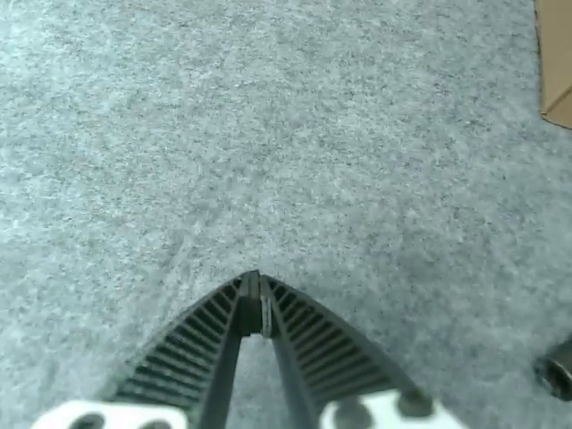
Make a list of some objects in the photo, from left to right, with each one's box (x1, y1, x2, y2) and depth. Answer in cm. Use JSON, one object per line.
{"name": "black cylindrical object", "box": [535, 338, 572, 401], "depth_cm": 16.6}
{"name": "brown cardboard box", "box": [536, 0, 572, 128], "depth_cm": 24.8}

